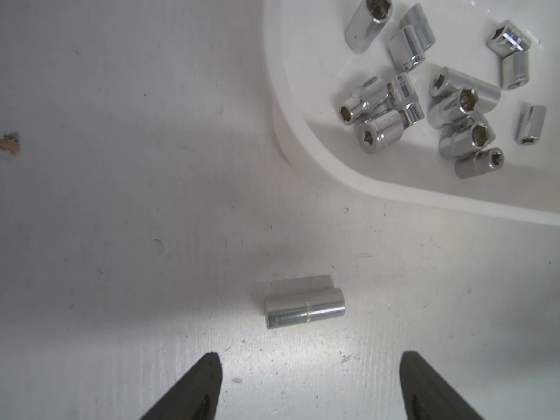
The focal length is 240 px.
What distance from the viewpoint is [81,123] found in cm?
12.9

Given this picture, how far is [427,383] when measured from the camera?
0.223ft

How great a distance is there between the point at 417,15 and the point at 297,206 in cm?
14.4

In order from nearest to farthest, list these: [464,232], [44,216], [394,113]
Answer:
[44,216], [394,113], [464,232]

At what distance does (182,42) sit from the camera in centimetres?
13.8

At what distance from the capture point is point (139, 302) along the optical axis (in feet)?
0.429

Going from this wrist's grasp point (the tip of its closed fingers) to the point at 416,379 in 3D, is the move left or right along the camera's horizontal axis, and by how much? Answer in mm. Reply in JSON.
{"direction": "right", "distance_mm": 39}

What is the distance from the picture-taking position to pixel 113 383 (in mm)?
127

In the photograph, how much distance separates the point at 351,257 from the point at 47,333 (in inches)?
6.73

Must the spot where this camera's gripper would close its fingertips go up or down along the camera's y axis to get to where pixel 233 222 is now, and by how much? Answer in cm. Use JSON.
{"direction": "up", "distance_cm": 4.7}

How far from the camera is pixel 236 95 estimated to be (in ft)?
0.468

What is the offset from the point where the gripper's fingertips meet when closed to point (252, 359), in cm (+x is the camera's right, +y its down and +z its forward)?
(-2.3, 3.1, 4.9)

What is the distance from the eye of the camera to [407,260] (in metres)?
0.164

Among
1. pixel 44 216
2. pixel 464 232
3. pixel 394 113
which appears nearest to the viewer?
pixel 44 216

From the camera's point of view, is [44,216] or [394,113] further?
[394,113]

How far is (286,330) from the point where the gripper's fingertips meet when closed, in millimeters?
56

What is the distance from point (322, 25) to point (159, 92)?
0.358 ft

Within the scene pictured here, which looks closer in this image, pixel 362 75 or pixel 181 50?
pixel 181 50

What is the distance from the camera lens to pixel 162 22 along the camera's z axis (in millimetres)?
137

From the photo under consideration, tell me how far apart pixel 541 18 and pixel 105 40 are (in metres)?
0.297

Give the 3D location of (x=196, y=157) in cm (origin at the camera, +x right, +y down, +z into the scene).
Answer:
(-4.6, -2.7, 13.8)

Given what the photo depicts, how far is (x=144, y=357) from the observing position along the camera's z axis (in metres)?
0.130

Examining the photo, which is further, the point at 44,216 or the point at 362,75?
the point at 362,75

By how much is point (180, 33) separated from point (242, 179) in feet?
0.266

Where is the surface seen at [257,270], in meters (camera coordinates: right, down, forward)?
(-0.013, 0.035, 0.143)

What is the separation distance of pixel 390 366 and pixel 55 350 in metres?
0.199

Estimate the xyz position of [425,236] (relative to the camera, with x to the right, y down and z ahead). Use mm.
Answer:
(108, 18, 167)
